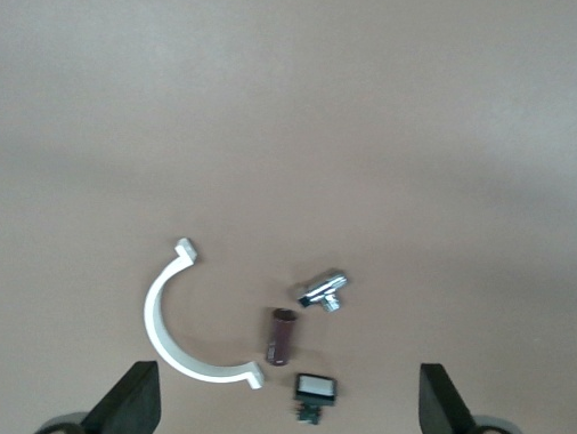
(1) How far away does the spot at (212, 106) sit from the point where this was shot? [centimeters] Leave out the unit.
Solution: 47.6
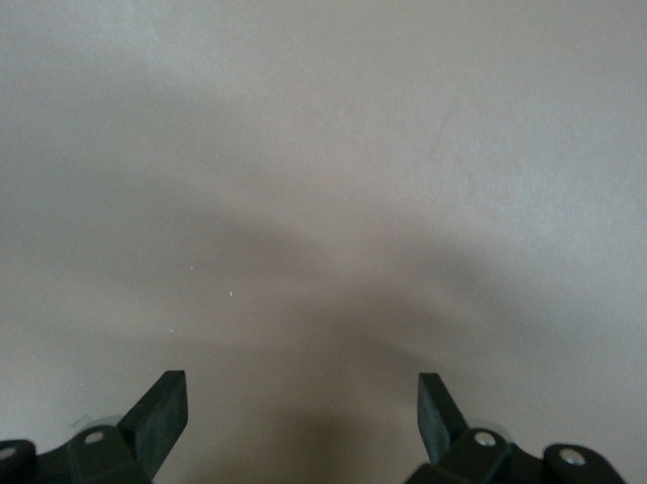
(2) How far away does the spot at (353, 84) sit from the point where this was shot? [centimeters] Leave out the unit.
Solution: 26.4
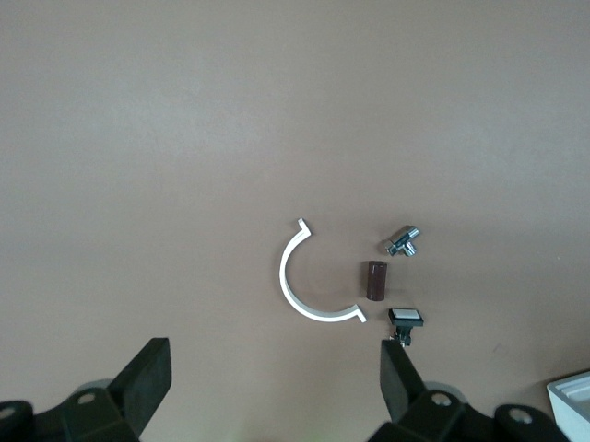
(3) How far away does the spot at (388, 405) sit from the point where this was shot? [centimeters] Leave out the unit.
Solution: 13.8
